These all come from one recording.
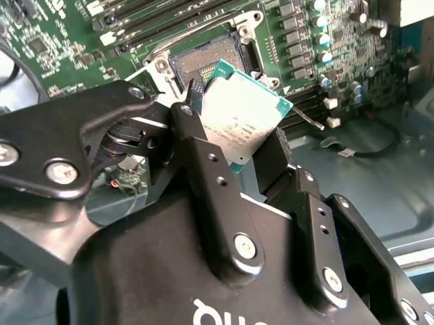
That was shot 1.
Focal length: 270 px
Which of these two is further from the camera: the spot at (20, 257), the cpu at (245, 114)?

The cpu at (245, 114)

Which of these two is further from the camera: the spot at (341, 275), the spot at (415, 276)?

The spot at (415, 276)

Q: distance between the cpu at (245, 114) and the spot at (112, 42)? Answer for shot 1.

124 mm

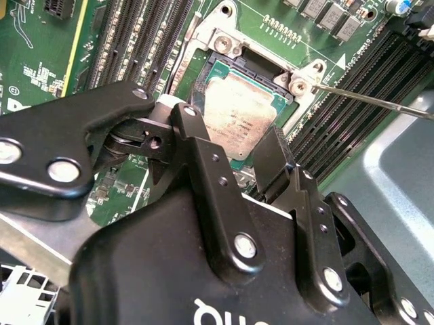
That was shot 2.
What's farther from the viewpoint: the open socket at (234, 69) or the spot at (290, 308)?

The open socket at (234, 69)

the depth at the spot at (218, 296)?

60 mm

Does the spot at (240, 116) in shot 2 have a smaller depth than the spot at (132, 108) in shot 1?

No

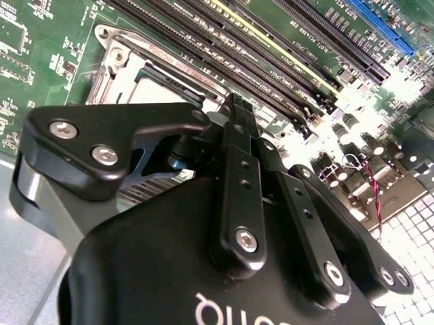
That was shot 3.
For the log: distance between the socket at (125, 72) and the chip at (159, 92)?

22 mm

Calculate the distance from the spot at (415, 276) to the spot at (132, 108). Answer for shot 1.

175 mm

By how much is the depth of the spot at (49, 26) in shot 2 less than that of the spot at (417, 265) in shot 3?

27 mm

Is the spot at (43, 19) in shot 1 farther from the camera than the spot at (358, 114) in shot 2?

Yes

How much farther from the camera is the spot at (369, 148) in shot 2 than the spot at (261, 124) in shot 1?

26 mm

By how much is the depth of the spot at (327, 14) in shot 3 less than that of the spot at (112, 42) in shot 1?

54 mm

